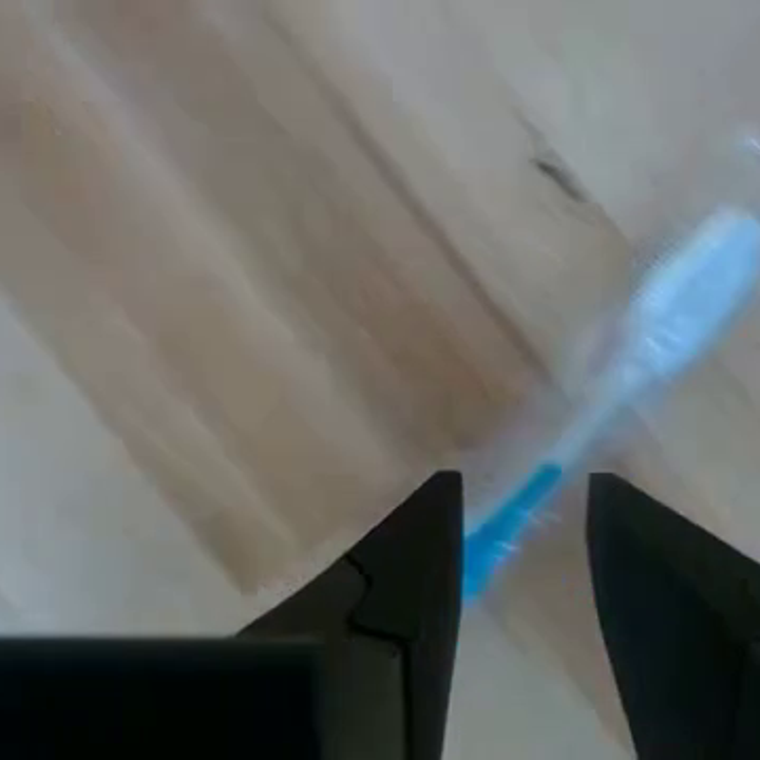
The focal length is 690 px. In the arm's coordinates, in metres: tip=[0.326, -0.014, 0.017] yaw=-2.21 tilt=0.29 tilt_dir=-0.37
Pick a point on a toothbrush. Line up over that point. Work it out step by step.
Toothbrush: at (701, 283)
Where the gripper would land: (525, 465)
Gap right in the picture ≈ 0.033 m
Gap up in the picture ≈ 0.036 m
Picture right, in the arm's axes = (cos(yaw), sin(yaw)) = (cos(-2.21), sin(-2.21)) = (-0.597, -0.803)
Picture up, in the arm's axes = (-sin(yaw), cos(yaw)) = (0.803, -0.597)
Move = gap right × picture right + gap up × picture up = 0.033 × (-0.597, -0.803) + 0.036 × (0.803, -0.597) = (0.009, -0.048) m
New position = tip + move = (0.326, -0.014) + (0.009, -0.048) = (0.335, -0.062) m
Length of the move = √(0.009² + (-0.048)²) = 0.049 m
Already lined up (within 0.02 m)? 0.049 ≥ 0.02, so no
